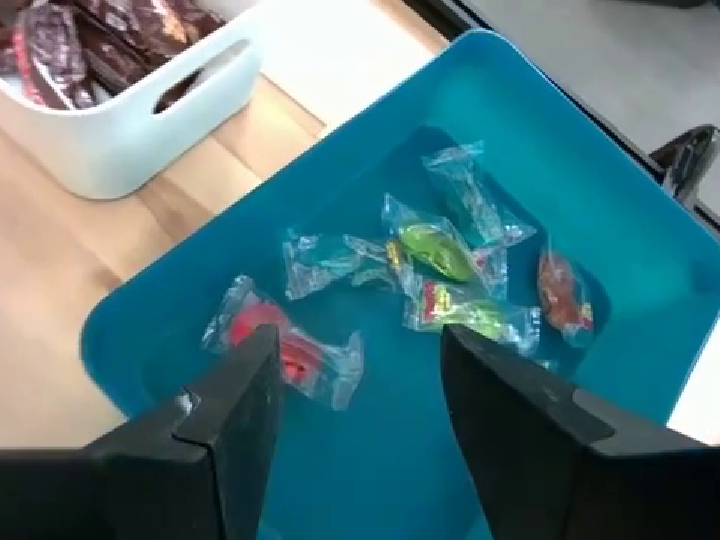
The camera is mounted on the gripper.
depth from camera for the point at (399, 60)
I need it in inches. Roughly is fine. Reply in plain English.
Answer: The camera sees the point at (399, 60) at a depth of 13 in.
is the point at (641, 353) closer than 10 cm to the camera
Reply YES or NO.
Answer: NO
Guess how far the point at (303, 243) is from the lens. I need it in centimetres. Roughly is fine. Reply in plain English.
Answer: Looking through the camera, the point at (303, 243) is about 24 cm away.
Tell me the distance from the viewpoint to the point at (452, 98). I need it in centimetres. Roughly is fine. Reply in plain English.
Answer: The distance from the camera to the point at (452, 98) is 29 cm.
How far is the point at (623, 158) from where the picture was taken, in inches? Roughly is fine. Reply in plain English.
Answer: In camera coordinates, the point at (623, 158) has a depth of 10 in.
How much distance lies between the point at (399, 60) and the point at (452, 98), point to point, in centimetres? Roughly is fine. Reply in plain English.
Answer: The straight-line distance between the point at (399, 60) and the point at (452, 98) is 6 cm.
